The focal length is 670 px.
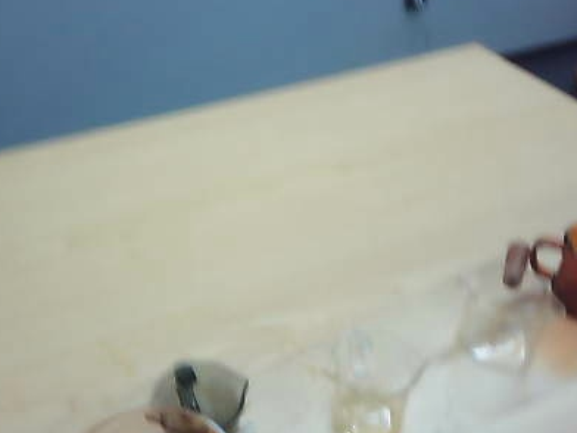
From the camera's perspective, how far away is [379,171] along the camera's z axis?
29.12 inches

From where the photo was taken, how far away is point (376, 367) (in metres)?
0.521

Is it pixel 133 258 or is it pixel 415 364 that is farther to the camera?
pixel 133 258

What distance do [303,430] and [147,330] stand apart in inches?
6.12

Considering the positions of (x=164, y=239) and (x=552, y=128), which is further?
(x=552, y=128)

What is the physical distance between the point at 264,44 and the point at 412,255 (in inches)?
64.26

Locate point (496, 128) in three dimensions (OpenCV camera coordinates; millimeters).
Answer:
(248, -104, 820)

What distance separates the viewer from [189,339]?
53.6 centimetres

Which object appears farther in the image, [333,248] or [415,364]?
[333,248]

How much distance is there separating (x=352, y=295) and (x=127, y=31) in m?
1.517

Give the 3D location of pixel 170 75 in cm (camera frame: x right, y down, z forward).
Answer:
(-36.1, -42.8, 202.9)

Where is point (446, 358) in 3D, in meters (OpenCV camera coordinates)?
(0.124, 0.112, 0.531)

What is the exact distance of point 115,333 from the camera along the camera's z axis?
1.767 ft

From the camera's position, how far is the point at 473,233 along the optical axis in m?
0.659

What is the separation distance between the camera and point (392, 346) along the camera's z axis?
1.766 feet

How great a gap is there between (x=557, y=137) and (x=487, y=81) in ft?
0.492

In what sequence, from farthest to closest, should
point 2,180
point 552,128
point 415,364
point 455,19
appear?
point 455,19
point 552,128
point 2,180
point 415,364

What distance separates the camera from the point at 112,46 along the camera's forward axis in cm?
188.8

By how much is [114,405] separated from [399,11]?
6.941 ft

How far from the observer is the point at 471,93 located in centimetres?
88.8

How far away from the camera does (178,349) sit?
0.527 meters

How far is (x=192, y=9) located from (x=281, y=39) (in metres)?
0.341

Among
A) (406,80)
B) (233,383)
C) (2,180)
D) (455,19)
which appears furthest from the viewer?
(455,19)
